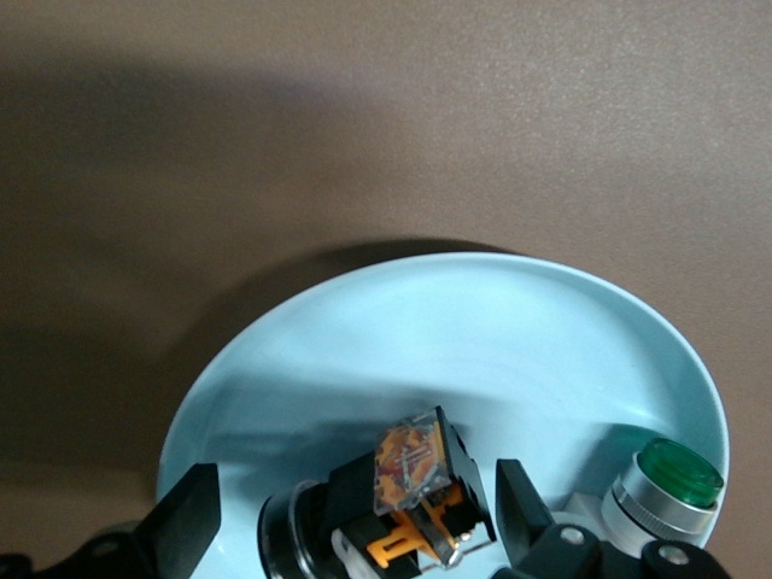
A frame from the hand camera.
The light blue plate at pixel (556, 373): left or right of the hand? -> For the light blue plate at pixel (556, 373), it's right.
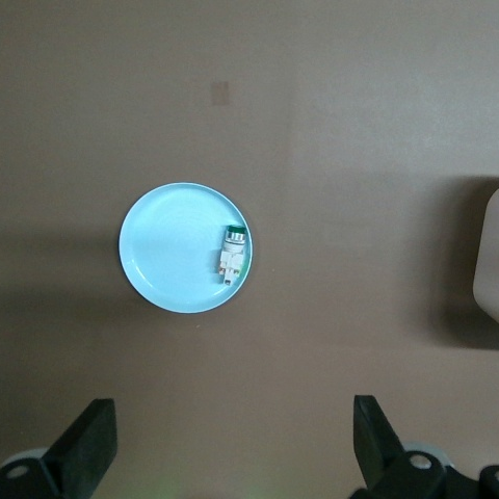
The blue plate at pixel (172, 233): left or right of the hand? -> For the blue plate at pixel (172, 233), it's left.
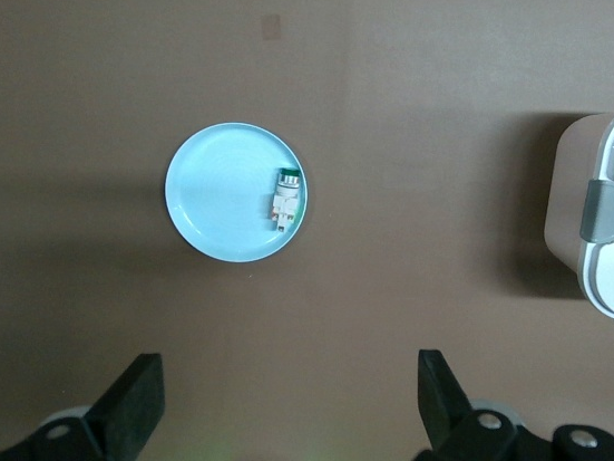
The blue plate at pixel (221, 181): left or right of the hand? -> For the blue plate at pixel (221, 181), it's left.
